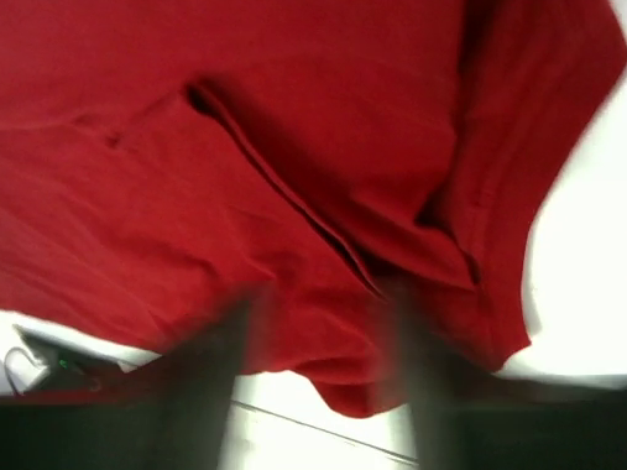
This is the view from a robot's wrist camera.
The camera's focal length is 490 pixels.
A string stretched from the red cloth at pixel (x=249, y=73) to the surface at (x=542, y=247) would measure 0.149m.
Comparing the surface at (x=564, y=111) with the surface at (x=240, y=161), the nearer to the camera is the surface at (x=564, y=111).
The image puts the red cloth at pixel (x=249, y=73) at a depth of 0.211m.
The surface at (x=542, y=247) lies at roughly 0.210m from the camera.
